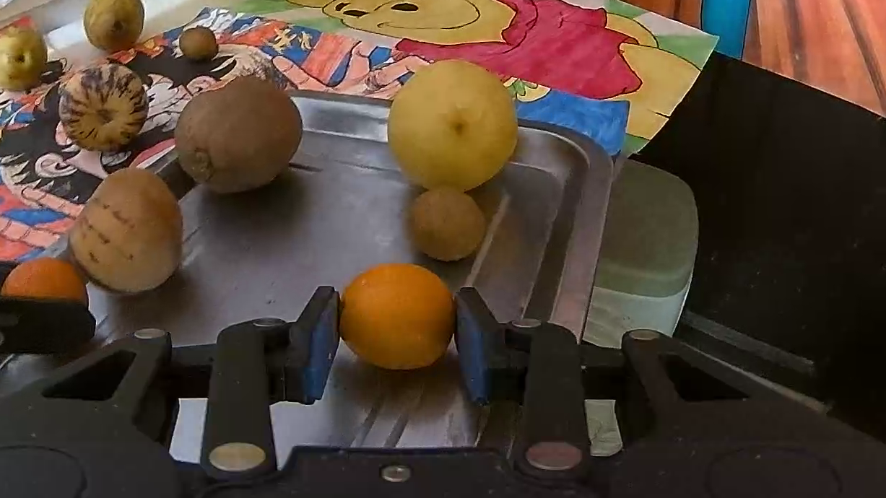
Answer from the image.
Query: Would shoving the metal tray at pixel (255, 255) leftward bring it closer to the middle of the picture?
Result: no
Query: If this picture were projected onto a translucent screen, which side would the metal tray at pixel (255, 255) be on for someone watching from behind it: left or right?
Result: right
